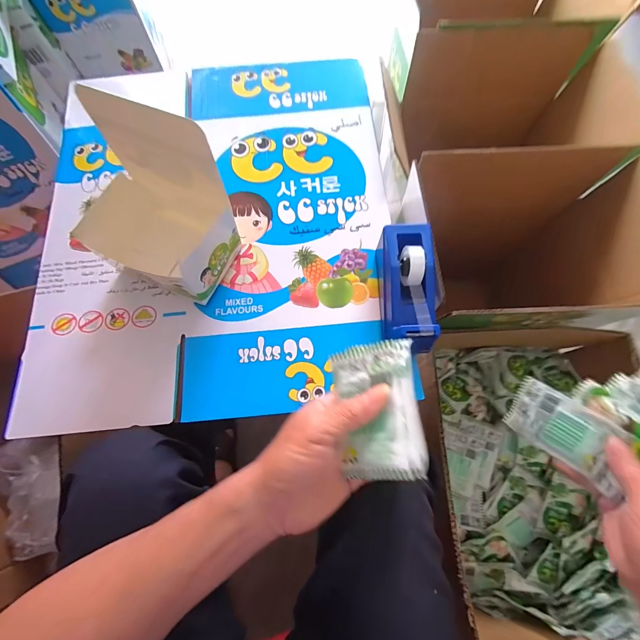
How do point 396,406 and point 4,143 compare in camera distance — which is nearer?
point 396,406

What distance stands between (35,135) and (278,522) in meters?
0.95

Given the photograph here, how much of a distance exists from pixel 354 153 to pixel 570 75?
17.83 inches

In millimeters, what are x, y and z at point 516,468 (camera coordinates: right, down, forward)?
(325, 245, 547)

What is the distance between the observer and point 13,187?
799 millimetres

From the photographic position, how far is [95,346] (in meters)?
0.45

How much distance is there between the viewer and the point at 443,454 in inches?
17.55

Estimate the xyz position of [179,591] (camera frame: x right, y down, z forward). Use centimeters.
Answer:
(-10.0, 19.3, 23.6)

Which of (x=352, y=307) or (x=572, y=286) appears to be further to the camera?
(x=572, y=286)

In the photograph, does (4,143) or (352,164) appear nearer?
(352,164)

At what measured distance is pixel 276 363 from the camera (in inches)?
16.77

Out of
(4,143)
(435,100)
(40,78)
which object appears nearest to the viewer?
(435,100)

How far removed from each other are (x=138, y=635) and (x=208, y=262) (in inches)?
13.52

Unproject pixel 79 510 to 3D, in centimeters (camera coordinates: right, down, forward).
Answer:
(-21.6, 17.1, 29.8)

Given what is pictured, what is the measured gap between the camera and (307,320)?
1.464ft

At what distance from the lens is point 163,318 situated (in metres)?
0.45

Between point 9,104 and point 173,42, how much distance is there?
81.2cm

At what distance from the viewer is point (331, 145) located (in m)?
0.54

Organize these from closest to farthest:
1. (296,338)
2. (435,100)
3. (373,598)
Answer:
1. (373,598)
2. (296,338)
3. (435,100)

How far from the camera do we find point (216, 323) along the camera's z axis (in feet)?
1.46

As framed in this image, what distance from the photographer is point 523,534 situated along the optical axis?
52.9 centimetres

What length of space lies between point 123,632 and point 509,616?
558 millimetres

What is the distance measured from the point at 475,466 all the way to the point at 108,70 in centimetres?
158.0
